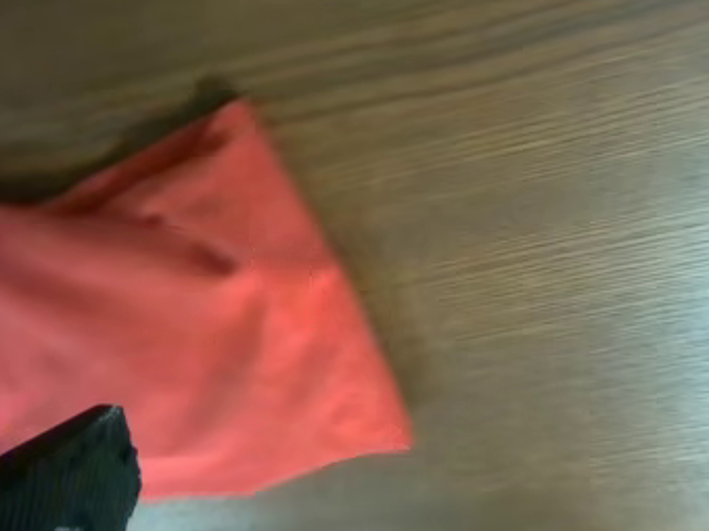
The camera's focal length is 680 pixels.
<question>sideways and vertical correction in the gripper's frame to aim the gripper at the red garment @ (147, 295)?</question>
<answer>12.2 cm to the left and 7.7 cm down</answer>
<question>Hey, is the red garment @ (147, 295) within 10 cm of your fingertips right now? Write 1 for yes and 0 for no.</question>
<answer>0</answer>
